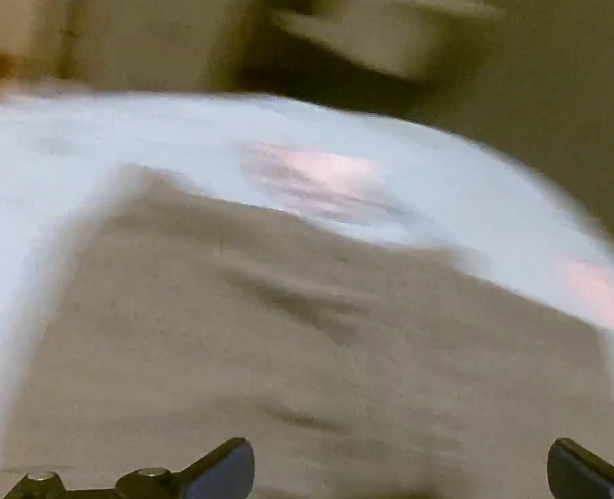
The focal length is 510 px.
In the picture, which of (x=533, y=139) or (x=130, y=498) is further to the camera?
(x=533, y=139)

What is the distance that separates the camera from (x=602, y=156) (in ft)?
3.869

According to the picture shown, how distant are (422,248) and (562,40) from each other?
122.5cm

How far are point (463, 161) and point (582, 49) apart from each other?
92.3 cm

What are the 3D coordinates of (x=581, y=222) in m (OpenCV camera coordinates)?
(0.394, -0.049, 0.665)

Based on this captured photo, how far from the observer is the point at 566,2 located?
48.80 inches

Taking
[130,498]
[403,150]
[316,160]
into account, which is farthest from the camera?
[403,150]

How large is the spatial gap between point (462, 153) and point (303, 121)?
0.245 meters

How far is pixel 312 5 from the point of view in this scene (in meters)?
1.388

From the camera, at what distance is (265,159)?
1.464 feet

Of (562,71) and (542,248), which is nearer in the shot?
(542,248)

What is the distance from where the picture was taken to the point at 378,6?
123.0 centimetres

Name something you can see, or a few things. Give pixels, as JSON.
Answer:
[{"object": "grey ribbed pants", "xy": [329, 347]}]

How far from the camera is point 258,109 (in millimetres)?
520

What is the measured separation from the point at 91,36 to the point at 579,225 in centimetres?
128.7

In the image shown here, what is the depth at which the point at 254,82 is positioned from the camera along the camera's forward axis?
1.527 m

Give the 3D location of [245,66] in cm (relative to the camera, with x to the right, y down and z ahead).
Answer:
(-19.6, -54.1, 144.4)

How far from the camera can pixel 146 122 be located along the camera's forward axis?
429 millimetres
